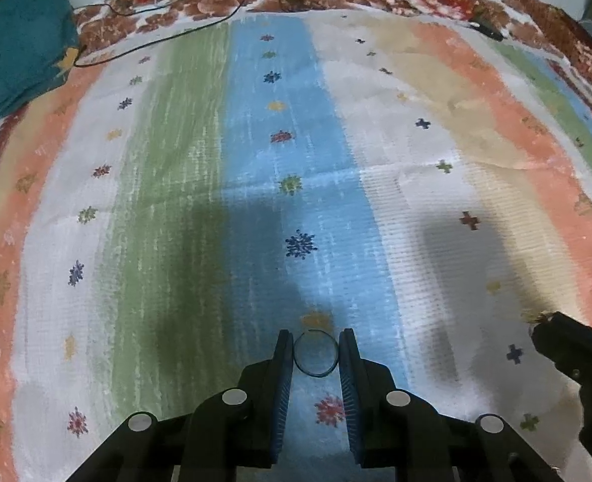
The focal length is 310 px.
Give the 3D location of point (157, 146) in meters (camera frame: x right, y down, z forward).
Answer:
(-0.140, -0.096, 0.280)

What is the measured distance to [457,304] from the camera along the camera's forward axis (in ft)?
0.65

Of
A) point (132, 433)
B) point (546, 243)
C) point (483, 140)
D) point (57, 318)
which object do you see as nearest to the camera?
point (132, 433)

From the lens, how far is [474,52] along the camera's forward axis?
409 millimetres

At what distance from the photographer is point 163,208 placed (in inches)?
9.56

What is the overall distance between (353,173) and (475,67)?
343mm

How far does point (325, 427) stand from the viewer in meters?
0.16

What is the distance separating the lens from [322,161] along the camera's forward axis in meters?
0.26

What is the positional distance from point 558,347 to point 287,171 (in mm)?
233

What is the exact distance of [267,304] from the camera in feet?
0.67

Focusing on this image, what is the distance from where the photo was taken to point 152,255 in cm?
22.1

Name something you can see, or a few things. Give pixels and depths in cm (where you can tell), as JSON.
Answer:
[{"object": "thin ring", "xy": [315, 354]}, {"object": "striped bedsheet", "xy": [411, 144], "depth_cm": 27.2}]

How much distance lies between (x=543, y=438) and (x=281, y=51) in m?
0.51

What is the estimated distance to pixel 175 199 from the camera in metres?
0.25

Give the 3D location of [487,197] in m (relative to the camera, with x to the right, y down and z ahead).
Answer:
(0.174, -0.043, 0.243)

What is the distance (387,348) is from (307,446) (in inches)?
3.23

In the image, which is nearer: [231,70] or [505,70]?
[231,70]

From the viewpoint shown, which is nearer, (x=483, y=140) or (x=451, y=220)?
(x=451, y=220)
